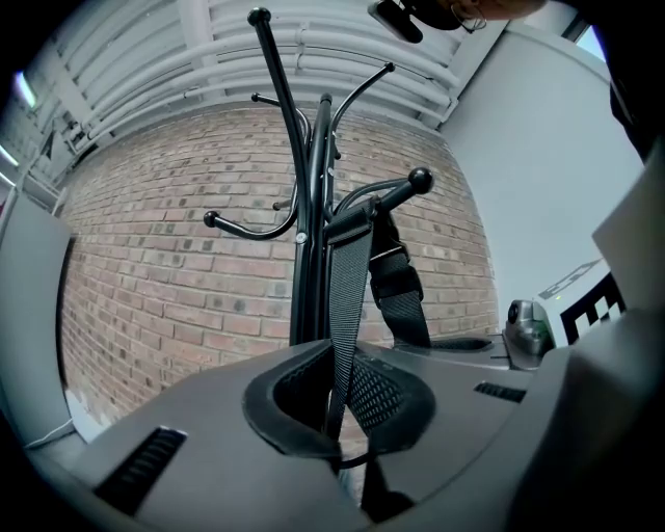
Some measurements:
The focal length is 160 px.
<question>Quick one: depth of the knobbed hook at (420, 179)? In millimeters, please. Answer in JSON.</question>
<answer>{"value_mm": 99}</answer>
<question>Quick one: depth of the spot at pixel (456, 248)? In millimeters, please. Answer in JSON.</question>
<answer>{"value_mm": 601}</answer>
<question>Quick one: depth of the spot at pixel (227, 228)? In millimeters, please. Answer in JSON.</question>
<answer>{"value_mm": 164}</answer>
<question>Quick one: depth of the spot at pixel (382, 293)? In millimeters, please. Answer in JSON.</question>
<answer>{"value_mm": 130}</answer>
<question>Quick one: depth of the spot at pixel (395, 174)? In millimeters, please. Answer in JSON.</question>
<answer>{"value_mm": 650}</answer>
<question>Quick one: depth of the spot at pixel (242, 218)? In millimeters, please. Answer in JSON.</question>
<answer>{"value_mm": 474}</answer>
